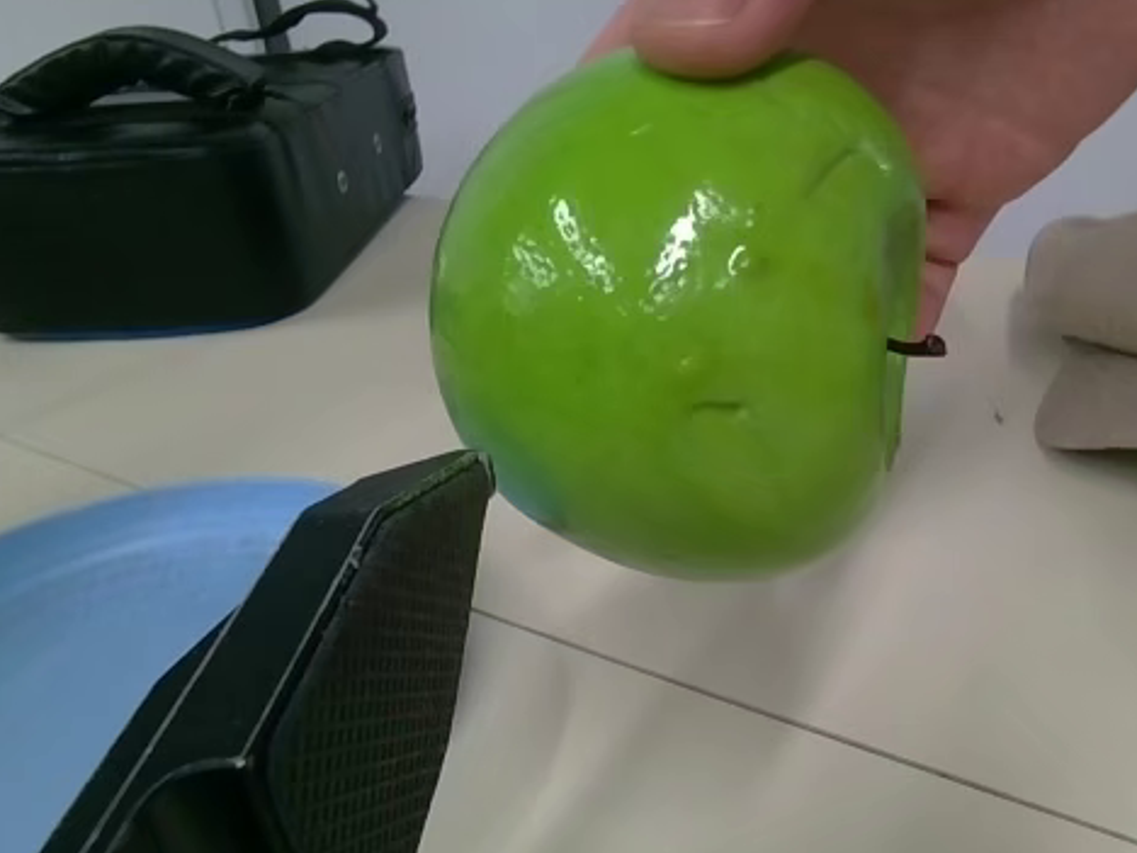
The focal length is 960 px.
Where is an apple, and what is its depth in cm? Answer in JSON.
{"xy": [674, 300], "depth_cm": 10.3}
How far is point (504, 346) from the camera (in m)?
0.110
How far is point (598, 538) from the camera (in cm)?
11.8
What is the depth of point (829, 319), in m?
0.107
